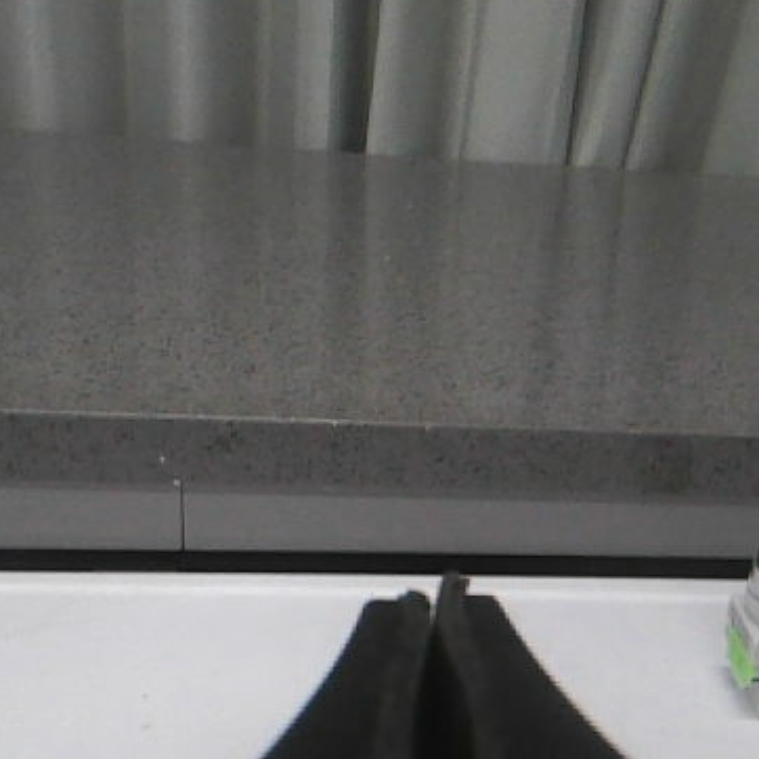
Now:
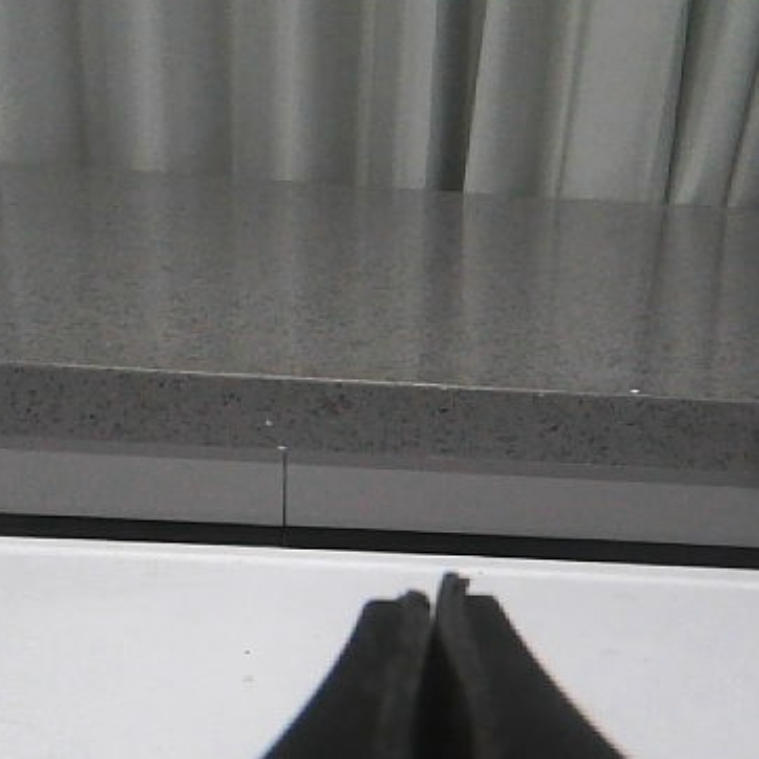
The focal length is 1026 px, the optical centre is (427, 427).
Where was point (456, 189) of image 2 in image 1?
[357, 150]
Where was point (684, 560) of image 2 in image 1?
[564, 569]
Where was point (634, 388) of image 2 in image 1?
[516, 418]
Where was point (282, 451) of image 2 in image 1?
[176, 484]
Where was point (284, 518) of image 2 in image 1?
[181, 544]
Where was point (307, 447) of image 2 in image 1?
[201, 481]
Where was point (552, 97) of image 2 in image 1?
[454, 55]
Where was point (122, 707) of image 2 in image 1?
out of view
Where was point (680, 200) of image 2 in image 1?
[581, 161]
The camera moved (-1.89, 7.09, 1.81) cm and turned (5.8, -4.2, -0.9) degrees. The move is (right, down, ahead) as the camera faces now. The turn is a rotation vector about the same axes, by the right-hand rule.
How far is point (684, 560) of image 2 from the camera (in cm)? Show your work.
Match in image 1: (564, 569)
Lens distortion: small
Without the rotation = (564, 569) rotated by (-5.8, 4.2, 0.9) degrees = (642, 682)
Disparity in y = 682 - 560 = 122 px
Pixels from centre = 682 - 427 = 255 px
Depth = (focal length × move down - pixels from centre × move ahead) / disparity = (1026 × 7.09 - 255 × 1.81) / 122 = (7274.34 - 461.55) / 122 = 6812.79 / 122 = 55.8 cm
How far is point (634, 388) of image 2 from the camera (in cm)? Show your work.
Match in image 1: (516, 418)
Lens distortion: small
Without the rotation = (516, 418) rotated by (-5.8, 4.2, 0.9) degrees = (592, 525)
Disparity in y = 525 - 388 = 137 px
Pixels from centre = 525 - 427 = 98 px
Depth = (focal length × move down - pixels from centre × move ahead) / disparity = (1026 × 7.09 - 98 × 1.81) / 137 = (7274.34 - 177.38) / 137 = 7096.96 / 137 = 51.8 cm
